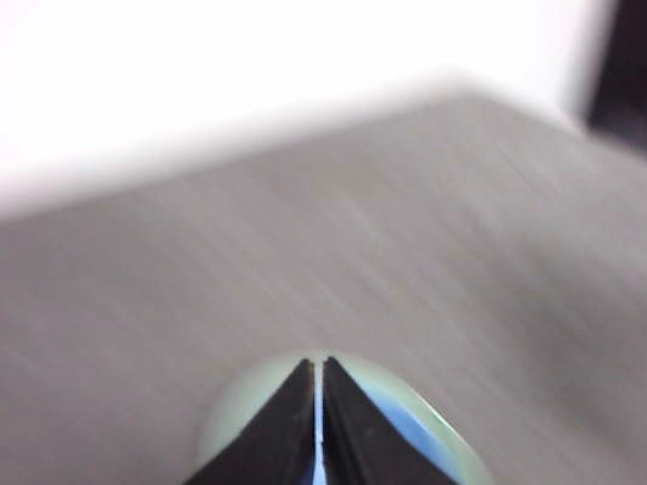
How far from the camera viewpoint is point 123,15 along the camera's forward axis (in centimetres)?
65.9

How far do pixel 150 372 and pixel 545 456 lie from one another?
1.151 feet

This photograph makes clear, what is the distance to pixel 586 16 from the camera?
1031 mm

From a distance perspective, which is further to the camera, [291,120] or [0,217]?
[291,120]

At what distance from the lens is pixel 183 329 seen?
54.9cm

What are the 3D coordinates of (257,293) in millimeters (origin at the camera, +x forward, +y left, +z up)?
(602, 72, -55)

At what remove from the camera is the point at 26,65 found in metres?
0.62

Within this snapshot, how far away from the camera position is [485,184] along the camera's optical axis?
0.84 metres

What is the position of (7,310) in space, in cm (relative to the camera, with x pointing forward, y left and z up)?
(54.7, 31.1, -6.7)

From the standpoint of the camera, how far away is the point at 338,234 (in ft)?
2.32

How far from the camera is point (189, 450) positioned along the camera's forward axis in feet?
1.45

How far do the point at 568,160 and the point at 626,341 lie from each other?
0.43m

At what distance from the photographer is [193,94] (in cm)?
77.6

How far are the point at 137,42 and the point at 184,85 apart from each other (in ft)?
0.30

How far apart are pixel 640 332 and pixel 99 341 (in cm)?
56.5

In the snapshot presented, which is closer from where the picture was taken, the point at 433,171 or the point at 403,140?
the point at 433,171

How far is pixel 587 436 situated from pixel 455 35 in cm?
77.2

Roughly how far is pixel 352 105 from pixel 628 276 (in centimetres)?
51.1

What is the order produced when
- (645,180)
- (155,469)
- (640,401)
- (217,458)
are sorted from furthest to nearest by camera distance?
(645,180) > (640,401) > (155,469) > (217,458)

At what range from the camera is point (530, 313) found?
2.025 feet

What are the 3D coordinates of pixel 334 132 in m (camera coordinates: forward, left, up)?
(0.935, -0.019, 0.187)

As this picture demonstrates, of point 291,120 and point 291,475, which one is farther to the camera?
point 291,120

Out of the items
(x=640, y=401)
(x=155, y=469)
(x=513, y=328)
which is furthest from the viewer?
(x=513, y=328)
